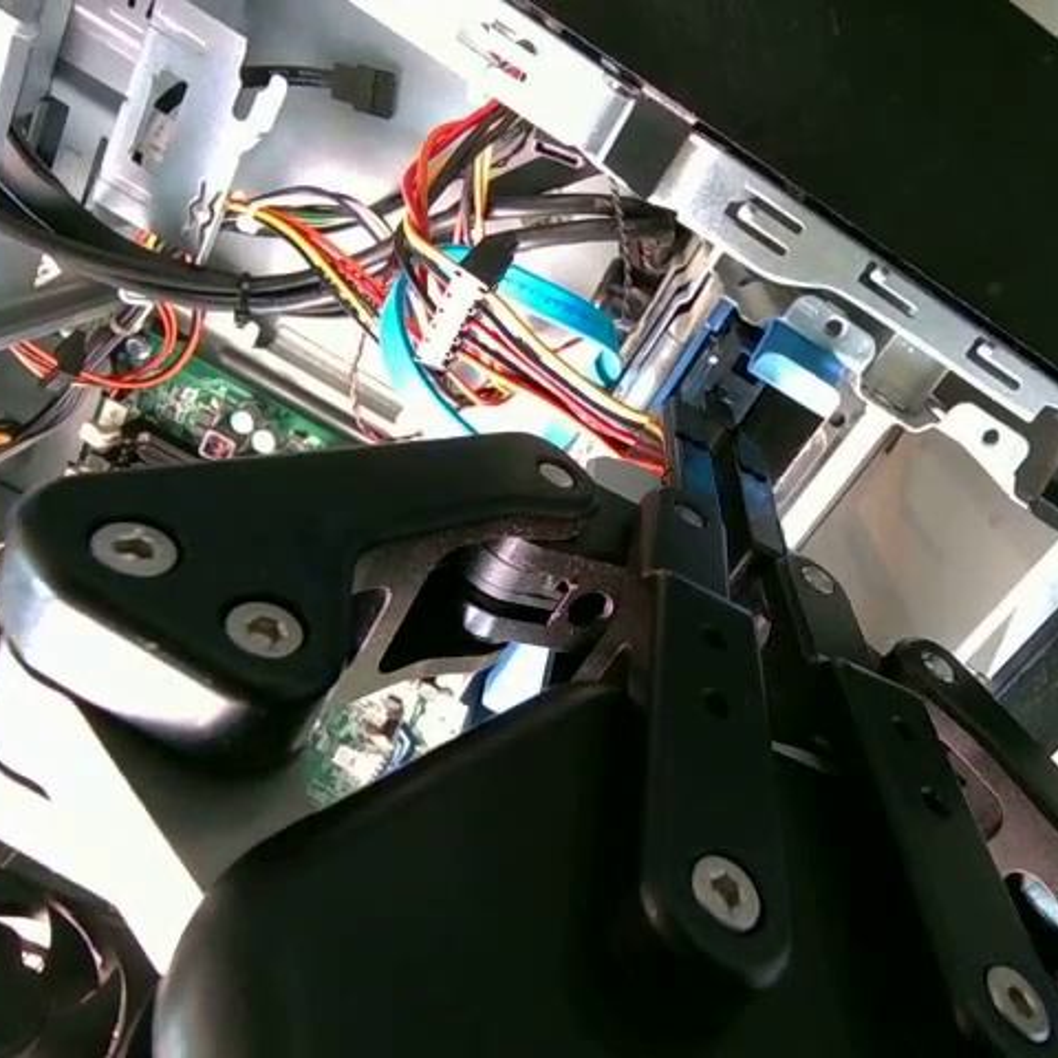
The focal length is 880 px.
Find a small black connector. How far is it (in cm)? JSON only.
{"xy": [362, 87], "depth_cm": 27.6}
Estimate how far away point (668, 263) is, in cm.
26.2
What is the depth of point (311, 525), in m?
0.082
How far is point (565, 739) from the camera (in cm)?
8.2
